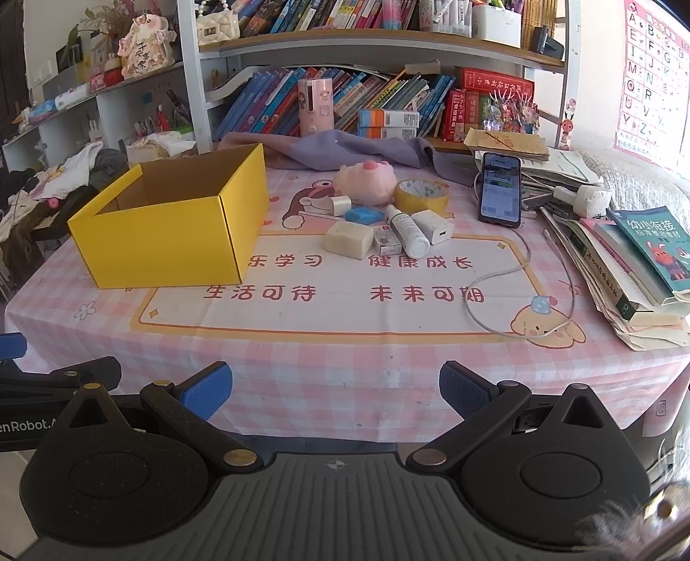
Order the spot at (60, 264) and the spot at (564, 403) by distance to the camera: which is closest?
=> spot at (564, 403)
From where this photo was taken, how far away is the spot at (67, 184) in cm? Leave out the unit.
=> 64.7
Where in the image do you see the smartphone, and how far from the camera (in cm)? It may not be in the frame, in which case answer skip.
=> (500, 192), 49.1 centimeters
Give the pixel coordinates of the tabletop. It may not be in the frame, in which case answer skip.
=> (345, 345)
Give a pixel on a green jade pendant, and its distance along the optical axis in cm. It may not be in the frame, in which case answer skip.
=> skip
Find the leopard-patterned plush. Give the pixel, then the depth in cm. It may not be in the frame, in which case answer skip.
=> skip
